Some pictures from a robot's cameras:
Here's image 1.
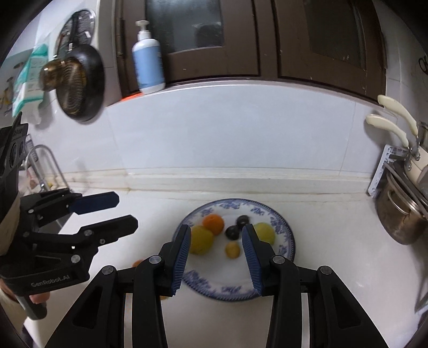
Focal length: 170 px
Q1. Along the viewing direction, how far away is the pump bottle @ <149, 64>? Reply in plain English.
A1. It's roughly 25.4 centimetres from the lens.

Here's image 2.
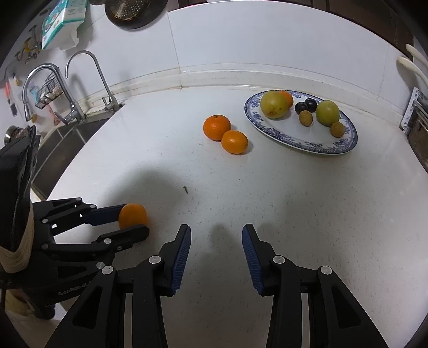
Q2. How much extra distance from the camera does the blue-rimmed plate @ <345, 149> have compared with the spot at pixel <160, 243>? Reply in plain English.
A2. 3.2 centimetres farther.

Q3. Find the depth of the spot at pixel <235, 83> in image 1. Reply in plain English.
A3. Around 27.2 centimetres.

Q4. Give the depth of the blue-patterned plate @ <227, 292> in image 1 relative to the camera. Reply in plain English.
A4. That's 19.9 centimetres.

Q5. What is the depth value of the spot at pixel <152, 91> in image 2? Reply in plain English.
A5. 43.7 centimetres, roughly.

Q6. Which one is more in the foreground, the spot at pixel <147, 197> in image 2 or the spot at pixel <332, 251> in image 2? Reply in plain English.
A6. The spot at pixel <332, 251> in image 2 is closer.

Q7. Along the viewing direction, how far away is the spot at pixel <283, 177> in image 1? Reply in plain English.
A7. Around 35.8 centimetres.

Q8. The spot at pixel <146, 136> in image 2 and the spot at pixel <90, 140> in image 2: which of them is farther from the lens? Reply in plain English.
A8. I'd go with the spot at pixel <90, 140> in image 2.

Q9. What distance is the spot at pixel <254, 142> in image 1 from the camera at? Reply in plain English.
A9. Roughly 33.0 centimetres from the viewpoint.

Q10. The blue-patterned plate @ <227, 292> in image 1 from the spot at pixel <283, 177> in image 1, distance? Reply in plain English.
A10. I'd say 27.0 centimetres.

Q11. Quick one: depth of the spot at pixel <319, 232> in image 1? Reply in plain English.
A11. Somewhere near 27.4 centimetres.

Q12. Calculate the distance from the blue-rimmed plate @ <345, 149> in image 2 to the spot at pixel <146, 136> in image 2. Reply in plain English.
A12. roughly 33.3 centimetres

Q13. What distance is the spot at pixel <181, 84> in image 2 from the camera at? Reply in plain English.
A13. Roughly 40.5 centimetres from the viewpoint.

